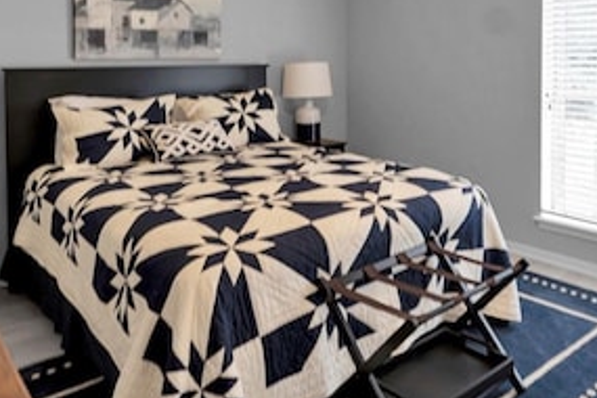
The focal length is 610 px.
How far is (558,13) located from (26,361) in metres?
3.25

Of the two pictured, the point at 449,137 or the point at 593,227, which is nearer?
the point at 593,227

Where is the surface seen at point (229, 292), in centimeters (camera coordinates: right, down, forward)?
(-20, 28, 202)

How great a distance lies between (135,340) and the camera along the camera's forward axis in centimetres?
215

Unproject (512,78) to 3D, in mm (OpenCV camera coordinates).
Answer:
(1382, -774, 3732)

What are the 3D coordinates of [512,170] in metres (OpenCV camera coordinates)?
(1.41, -0.18, 3.86)

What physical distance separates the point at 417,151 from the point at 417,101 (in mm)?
381

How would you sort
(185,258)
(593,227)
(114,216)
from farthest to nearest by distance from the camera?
1. (593,227)
2. (114,216)
3. (185,258)

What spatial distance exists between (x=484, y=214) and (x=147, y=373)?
1.61 meters

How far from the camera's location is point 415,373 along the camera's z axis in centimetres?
234

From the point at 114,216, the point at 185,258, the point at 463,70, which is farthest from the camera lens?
the point at 463,70

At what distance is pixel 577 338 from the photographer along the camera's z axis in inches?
108

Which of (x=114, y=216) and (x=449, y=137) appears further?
(x=449, y=137)

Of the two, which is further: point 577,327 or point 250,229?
point 577,327

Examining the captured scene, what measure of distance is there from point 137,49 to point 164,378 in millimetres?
2582

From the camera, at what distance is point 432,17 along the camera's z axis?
13.8 feet

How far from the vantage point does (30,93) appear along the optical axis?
12.1 ft

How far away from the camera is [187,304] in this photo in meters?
1.98

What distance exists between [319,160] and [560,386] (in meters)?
1.71

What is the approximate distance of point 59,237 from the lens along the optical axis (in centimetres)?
299

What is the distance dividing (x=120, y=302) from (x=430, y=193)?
1.30m

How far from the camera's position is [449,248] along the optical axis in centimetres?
269

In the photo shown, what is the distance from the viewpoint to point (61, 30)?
149 inches
